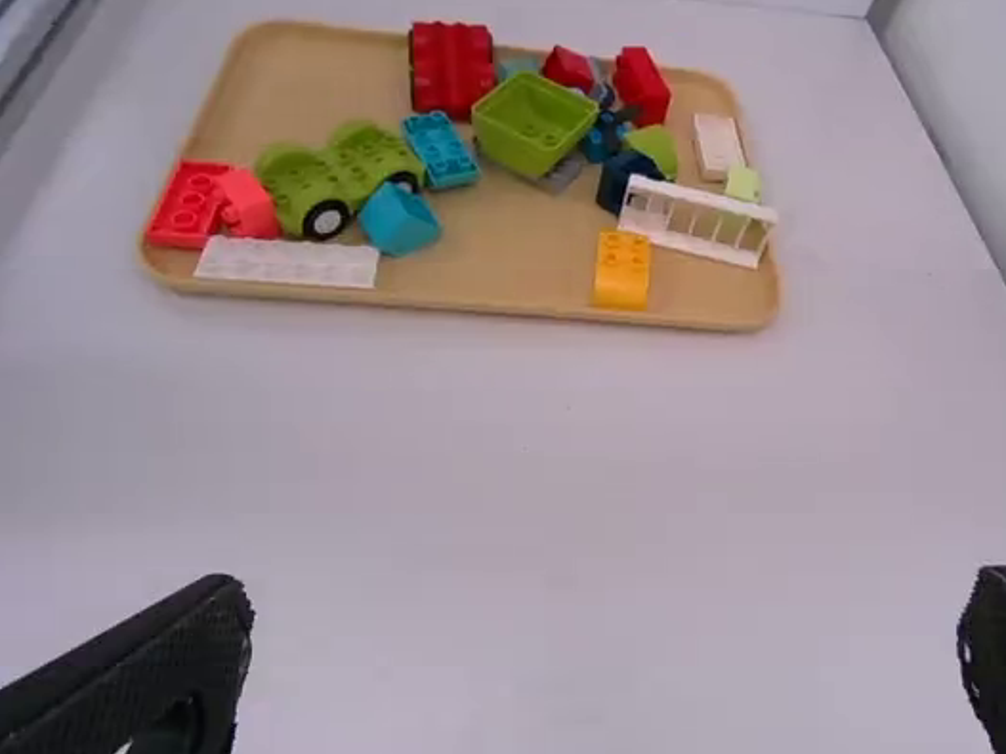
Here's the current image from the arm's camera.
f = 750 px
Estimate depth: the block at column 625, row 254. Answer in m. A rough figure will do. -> The depth is 0.46 metres.
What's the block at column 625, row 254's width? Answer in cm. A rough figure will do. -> Looks like 3 centimetres.
